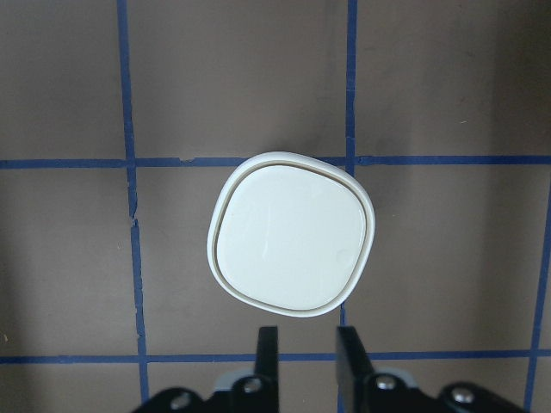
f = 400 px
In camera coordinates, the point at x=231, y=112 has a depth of forty-three centimetres.
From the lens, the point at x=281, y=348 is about forty-nine centimetres away.
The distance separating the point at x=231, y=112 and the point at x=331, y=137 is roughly eleven centimetres.
